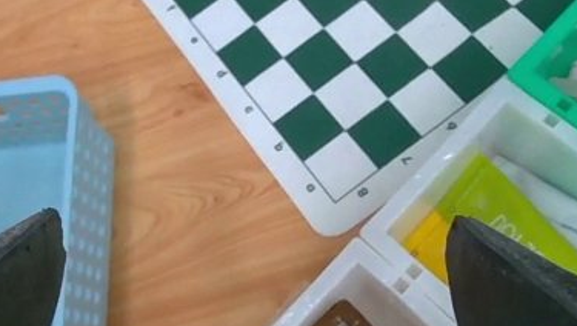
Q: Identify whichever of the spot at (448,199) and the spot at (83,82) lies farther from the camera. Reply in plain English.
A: Out of the spot at (448,199) and the spot at (83,82), the one further from the camera is the spot at (83,82).
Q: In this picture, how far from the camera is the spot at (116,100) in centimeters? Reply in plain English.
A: The spot at (116,100) has a depth from the camera of 50.2 centimetres.
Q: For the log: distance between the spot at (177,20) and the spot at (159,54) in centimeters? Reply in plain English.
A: The direct distance between the spot at (177,20) and the spot at (159,54) works out to 3.1 centimetres.
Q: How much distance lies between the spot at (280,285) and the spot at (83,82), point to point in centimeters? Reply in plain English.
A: The spot at (83,82) lies at a distance from the spot at (280,285) of about 22.3 centimetres.
